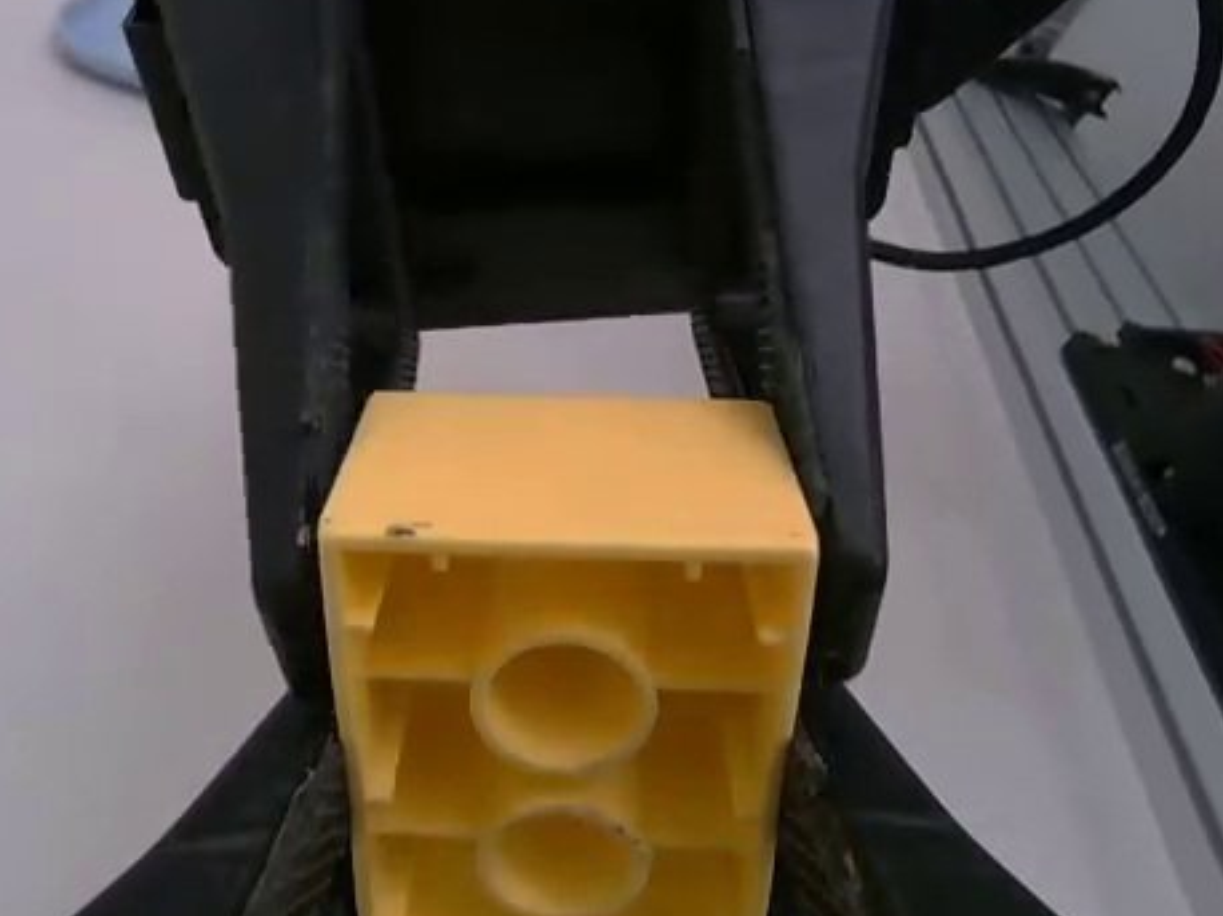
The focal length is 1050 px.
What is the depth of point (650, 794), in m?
0.080
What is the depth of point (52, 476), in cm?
31.2
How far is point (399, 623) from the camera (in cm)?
7.4
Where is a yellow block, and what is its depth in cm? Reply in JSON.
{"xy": [570, 583], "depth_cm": 7.2}
